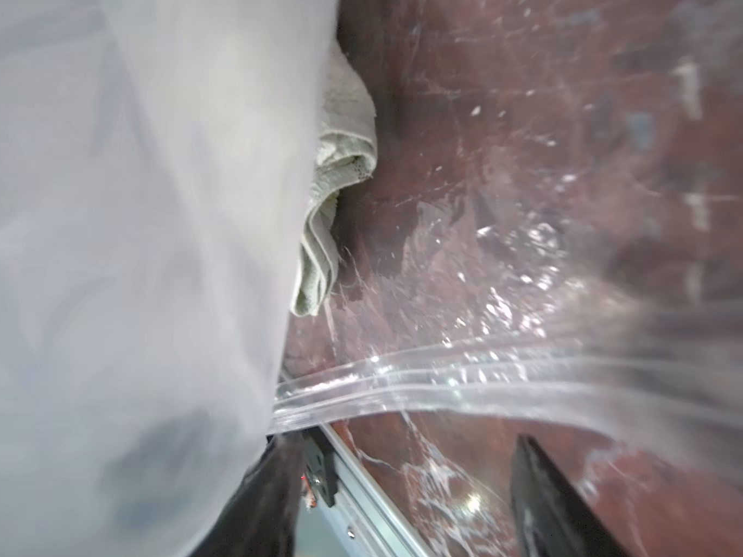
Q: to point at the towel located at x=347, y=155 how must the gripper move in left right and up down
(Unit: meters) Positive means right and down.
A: [-0.028, -0.047]
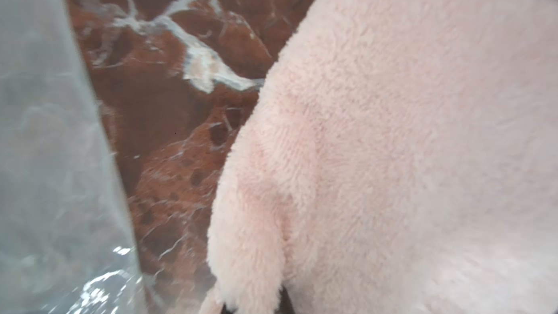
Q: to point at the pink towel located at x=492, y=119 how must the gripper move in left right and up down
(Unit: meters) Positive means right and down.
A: [0.104, -0.043]
